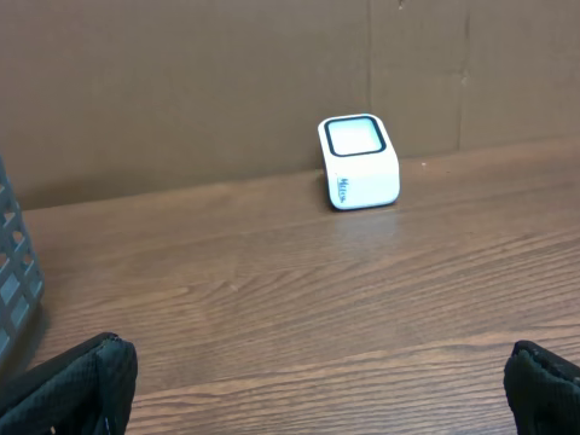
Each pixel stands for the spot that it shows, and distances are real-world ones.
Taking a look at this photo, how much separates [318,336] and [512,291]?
0.582 feet

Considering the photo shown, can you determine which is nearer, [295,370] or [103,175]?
[295,370]

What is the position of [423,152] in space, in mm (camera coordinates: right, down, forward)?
(219, -106, 629)

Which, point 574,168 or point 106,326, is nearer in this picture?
point 106,326

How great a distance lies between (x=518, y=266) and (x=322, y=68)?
37.5 cm

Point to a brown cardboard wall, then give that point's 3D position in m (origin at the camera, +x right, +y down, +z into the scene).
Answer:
(170, 83), at (-0.169, -0.192, 0.576)

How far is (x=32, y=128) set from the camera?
60.3cm

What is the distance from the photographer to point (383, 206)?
498 mm

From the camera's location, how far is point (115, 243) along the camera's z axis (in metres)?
0.501

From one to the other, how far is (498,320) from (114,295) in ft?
1.187

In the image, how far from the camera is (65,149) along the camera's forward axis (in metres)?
0.620

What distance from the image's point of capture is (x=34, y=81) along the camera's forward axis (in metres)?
0.571

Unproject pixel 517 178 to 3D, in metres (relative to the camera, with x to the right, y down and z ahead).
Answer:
(0.315, -0.054, 0.518)

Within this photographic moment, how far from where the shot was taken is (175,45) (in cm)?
55.1

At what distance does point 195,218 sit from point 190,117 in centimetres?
16.5

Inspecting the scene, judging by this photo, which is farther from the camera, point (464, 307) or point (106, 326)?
point (106, 326)

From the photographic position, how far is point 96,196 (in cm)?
65.9

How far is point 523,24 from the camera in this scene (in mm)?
541
